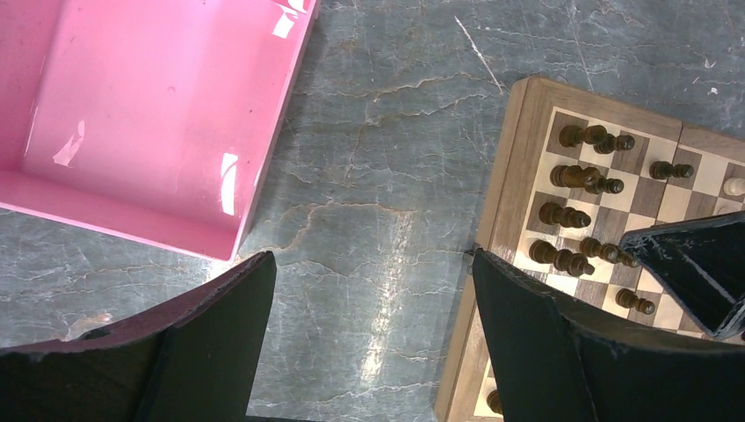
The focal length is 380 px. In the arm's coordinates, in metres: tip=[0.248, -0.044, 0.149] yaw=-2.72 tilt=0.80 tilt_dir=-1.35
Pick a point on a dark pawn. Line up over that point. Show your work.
Dark pawn: at (663, 170)
Going straight down, the gripper lands at: (337, 217)
Gap right in the picture ≈ 0.255 m
Gap up in the picture ≈ 0.035 m
Picture right, in the arm's axes = (cos(yaw), sin(yaw)) = (cos(-2.72), sin(-2.72)) = (-0.912, -0.409)
Picture up, in the arm's axes = (-sin(yaw), cos(yaw)) = (0.409, -0.912)
Move = gap right * picture right + gap up * picture up = 0.255 * (-0.912, -0.409) + 0.035 * (0.409, -0.912) = (-0.218, -0.136) m
Goal = tip + move = (0.248, -0.044) + (-0.218, -0.136) = (0.030, -0.180) m
Length of the move = sqrt((-0.218)^2 + (-0.136)^2) = 0.257 m
Lined up before moving (within 0.02 m)? 0.257 >= 0.02, so no
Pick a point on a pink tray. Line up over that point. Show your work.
Pink tray: at (146, 83)
Going straight down, the gripper lands at: (337, 217)
Gap right in the picture ≈ -0.123 m
Gap up in the picture ≈ 0.091 m
Picture right, in the arm's axes = (cos(yaw), sin(yaw)) = (cos(-2.72), sin(-2.72)) = (-0.912, -0.409)
Picture up, in the arm's axes = (-sin(yaw), cos(yaw)) = (0.409, -0.912)
Move = gap right * picture right + gap up * picture up = -0.123 * (-0.912, -0.409) + 0.091 * (0.409, -0.912) = (0.149, -0.033) m
Goal = tip + move = (0.248, -0.044) + (0.149, -0.033) = (0.397, -0.077) m
Length of the move = sqrt(0.149^2 + (-0.033)^2) = 0.153 m
Lined up before moving (within 0.02 m)? 0.153 >= 0.02, so no
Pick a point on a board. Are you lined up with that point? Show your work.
Board: at (549, 105)
Going straight down, the gripper lands at: (337, 217)
Gap right in the picture ≈ 0.155 m
Gap up in the picture ≈ 0.083 m
Picture right, in the arm's axes = (cos(yaw), sin(yaw)) = (cos(-2.72), sin(-2.72)) = (-0.912, -0.409)
Picture up, in the arm's axes = (-sin(yaw), cos(yaw)) = (0.409, -0.912)
Move = gap right * picture right + gap up * picture up = 0.155 * (-0.912, -0.409) + 0.083 * (0.409, -0.912) = (-0.107, -0.139) m
Goal = tip + move = (0.248, -0.044) + (-0.107, -0.139) = (0.141, -0.183) m
Length of the move = sqrt((-0.107)^2 + (-0.139)^2) = 0.175 m
Lined up (within 0.02 m)? 0.175 >= 0.02, so no
